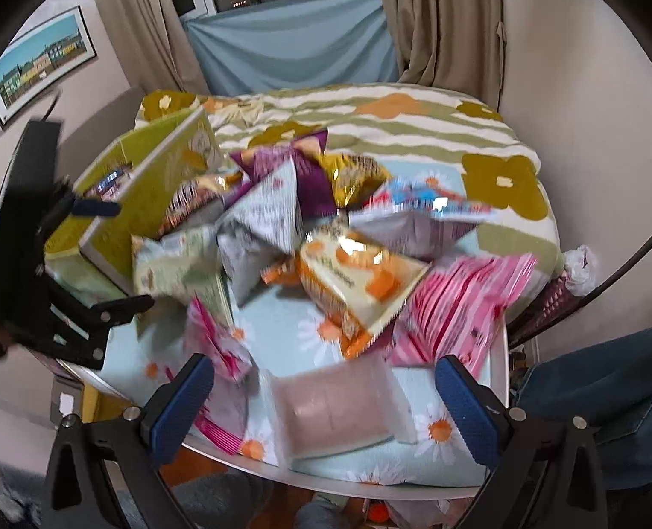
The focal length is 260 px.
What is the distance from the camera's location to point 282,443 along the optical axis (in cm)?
15.8

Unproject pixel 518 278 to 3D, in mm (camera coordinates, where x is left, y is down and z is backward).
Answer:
(-127, 7, -139)

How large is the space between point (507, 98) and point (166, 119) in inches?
55.50

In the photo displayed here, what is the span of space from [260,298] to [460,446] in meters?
0.23

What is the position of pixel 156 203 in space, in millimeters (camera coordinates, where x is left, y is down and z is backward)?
(215, -82, -279)

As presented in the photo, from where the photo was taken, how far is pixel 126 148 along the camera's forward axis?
1.294 feet

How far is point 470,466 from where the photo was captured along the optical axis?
12.7 centimetres

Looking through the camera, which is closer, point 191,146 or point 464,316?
point 464,316

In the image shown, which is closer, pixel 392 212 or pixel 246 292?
pixel 392 212

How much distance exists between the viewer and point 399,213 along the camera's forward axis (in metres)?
0.18

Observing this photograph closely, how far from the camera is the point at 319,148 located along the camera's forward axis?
0.953ft

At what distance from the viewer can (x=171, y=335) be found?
243 millimetres

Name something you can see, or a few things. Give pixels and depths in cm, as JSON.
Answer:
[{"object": "orange bag", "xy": [357, 274], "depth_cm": 19.7}, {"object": "pink striped bag", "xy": [459, 308], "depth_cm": 14.9}, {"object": "flowered blanket", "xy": [408, 120], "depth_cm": 77.3}, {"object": "flat pinkish-brown packet", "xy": [335, 414], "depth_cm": 15.5}, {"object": "box", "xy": [152, 180], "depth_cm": 26.1}]

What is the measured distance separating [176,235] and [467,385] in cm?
27.0

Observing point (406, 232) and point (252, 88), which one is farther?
point (252, 88)

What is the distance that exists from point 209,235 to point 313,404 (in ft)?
0.61

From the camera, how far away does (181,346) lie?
235 millimetres

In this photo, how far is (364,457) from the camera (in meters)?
0.15
